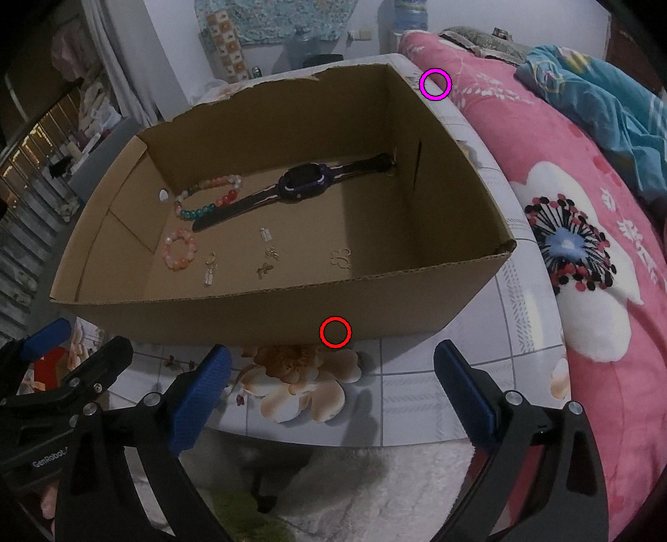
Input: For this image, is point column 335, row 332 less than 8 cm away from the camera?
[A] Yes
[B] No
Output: B
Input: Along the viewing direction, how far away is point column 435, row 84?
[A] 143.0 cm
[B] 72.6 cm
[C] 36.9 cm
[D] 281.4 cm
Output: C
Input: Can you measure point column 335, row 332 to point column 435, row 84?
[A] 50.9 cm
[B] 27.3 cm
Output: A
